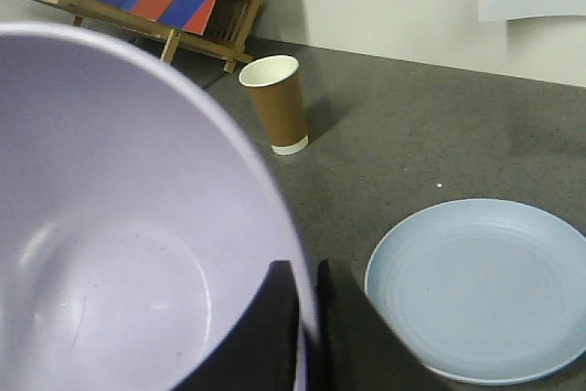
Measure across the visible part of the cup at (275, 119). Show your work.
Physical size ≈ 14.0 cm
Edge pixels: (266, 57), (280, 154)
Apparent size = sqrt((280 - 266)^2 + (154 - 57)^2) = 98 px
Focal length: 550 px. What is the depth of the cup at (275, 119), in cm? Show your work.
Distance from the camera = focal length * physical size / apparent size = 550 * 14.0 / 98 = 78.6 cm
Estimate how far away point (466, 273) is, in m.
0.55
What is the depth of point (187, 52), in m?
1.24
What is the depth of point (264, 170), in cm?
11.9
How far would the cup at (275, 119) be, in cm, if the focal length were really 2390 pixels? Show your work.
Distance from the camera = focal length * physical size / apparent size = 2390 * 14.0 / 98 = 341.4 cm
